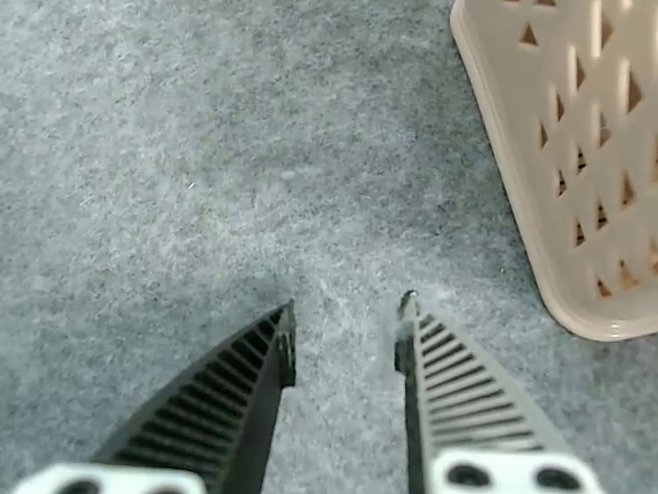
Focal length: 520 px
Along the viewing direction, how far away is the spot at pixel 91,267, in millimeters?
189 mm

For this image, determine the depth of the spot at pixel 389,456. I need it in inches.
6.4 in

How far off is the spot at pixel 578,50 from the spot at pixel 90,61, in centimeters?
18.5 cm

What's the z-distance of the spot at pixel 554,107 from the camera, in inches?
5.5 in

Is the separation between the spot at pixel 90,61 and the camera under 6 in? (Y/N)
N

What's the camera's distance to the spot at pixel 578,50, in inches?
4.7 in

